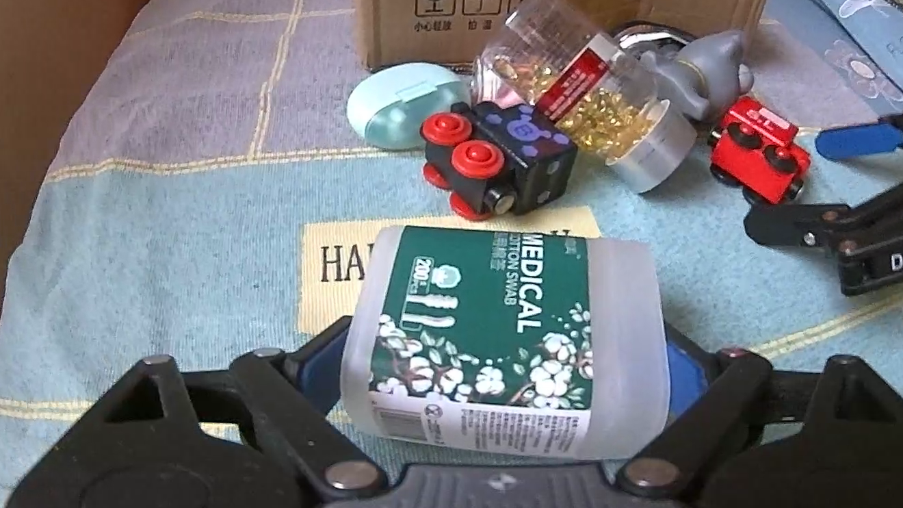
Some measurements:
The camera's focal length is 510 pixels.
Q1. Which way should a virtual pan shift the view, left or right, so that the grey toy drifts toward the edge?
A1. left

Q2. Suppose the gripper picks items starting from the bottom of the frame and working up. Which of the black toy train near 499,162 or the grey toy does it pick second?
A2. the grey toy

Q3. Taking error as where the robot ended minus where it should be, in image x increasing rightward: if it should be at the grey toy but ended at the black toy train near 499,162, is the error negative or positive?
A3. negative

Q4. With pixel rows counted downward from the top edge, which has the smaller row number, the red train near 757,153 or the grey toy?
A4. the grey toy

